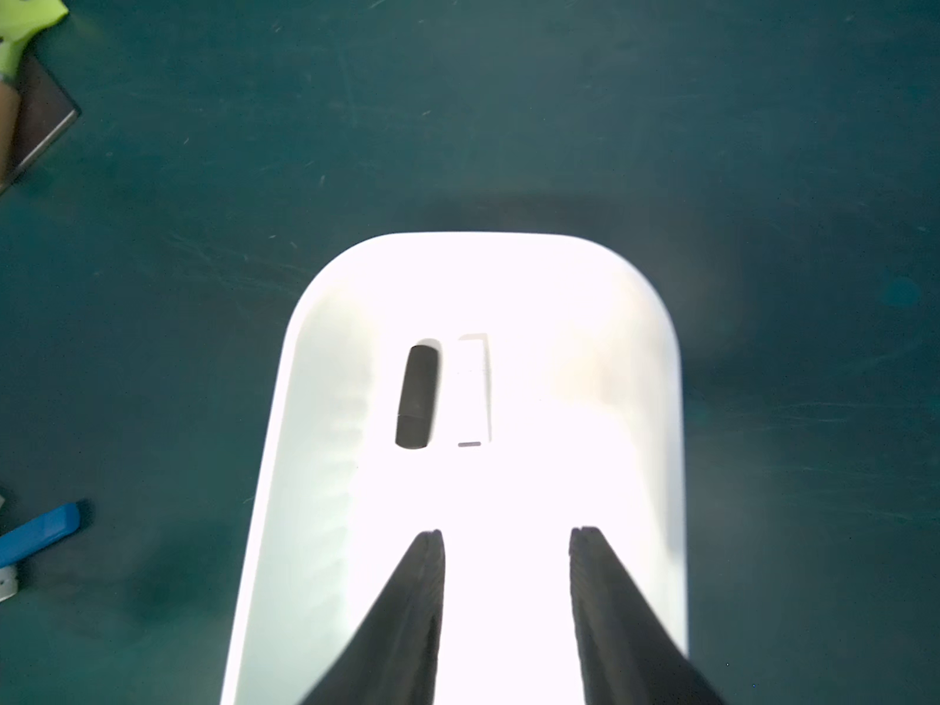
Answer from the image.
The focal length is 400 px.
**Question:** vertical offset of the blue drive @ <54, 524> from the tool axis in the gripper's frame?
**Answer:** Down 0.110 meters.

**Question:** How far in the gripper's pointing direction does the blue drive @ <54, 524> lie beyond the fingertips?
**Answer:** ~0.099 meters.

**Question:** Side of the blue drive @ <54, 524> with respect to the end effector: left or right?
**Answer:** Left.

